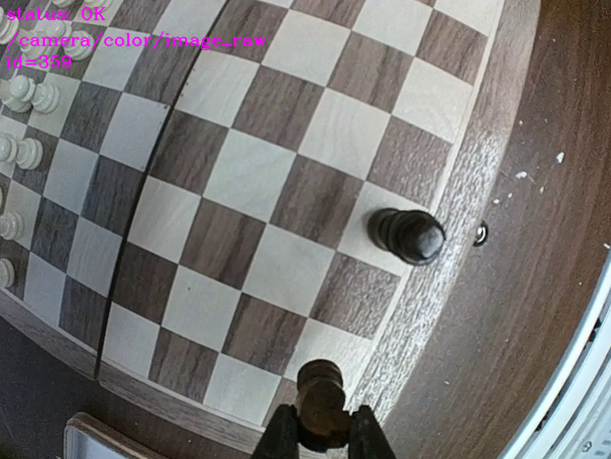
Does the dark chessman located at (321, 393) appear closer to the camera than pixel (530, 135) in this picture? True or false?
true
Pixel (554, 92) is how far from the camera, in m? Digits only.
0.154
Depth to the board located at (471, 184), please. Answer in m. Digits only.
0.134
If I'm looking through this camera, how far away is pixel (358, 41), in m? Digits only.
0.131
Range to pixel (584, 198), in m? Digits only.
0.157
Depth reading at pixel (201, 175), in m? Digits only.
0.136
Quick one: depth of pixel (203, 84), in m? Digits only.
0.134
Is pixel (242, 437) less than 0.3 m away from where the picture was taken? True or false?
true
